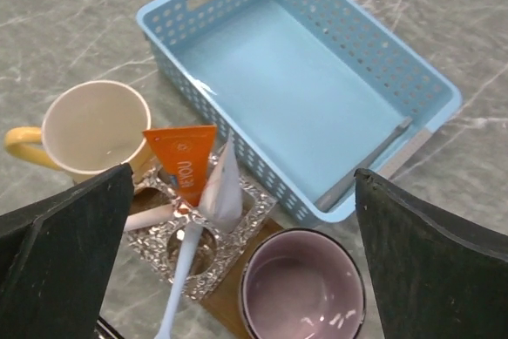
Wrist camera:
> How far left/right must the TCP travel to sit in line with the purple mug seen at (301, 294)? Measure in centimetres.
4.6 centimeters to the right
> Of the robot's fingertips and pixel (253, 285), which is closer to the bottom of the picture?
Pixel (253, 285)
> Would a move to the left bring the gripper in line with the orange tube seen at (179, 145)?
Yes
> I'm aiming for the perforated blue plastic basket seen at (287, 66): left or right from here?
Right
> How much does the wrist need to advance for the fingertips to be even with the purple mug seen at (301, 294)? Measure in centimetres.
2.1 centimeters
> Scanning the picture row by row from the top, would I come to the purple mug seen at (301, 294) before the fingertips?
No
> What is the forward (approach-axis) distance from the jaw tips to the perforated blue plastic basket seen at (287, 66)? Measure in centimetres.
28.9 centimeters
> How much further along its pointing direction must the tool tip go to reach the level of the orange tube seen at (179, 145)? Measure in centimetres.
7.1 centimeters
